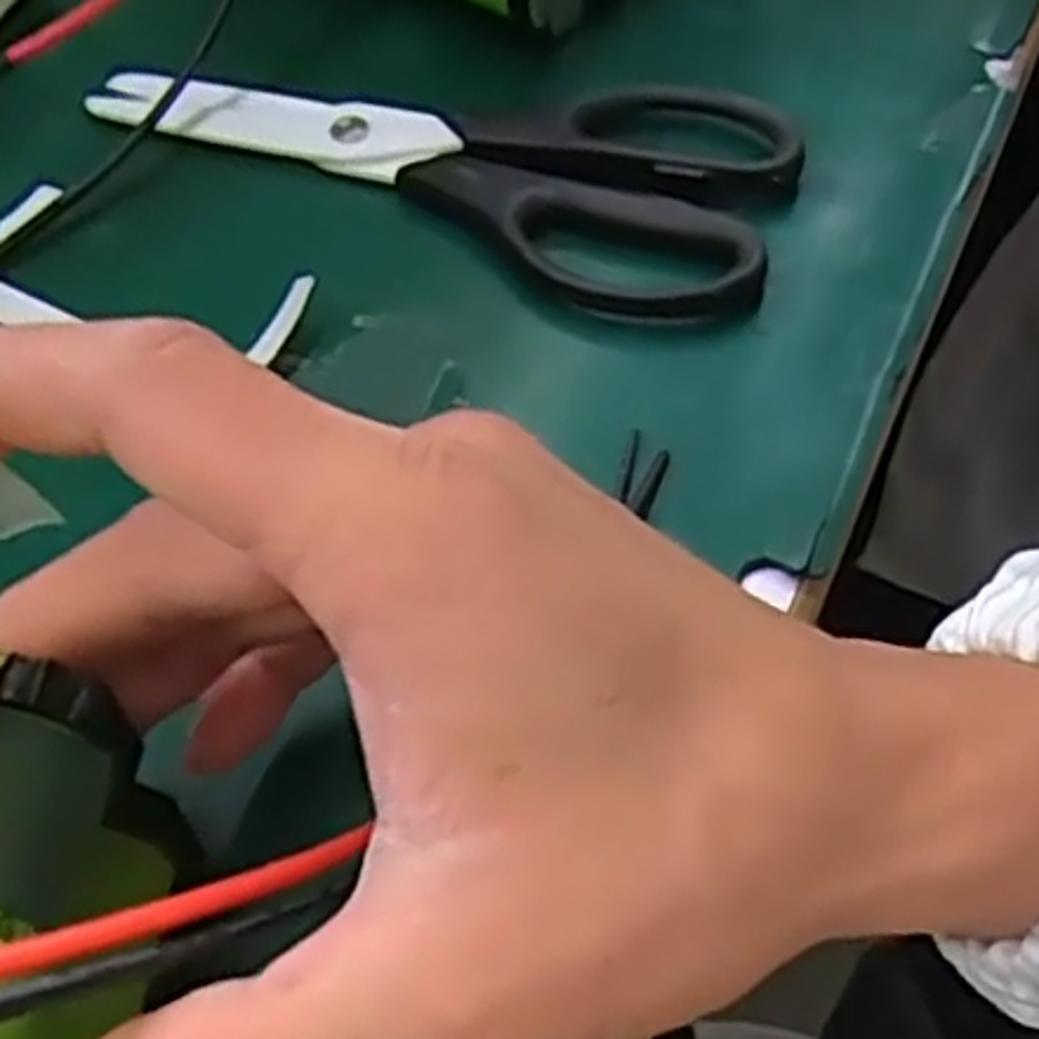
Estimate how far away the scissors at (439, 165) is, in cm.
36.5
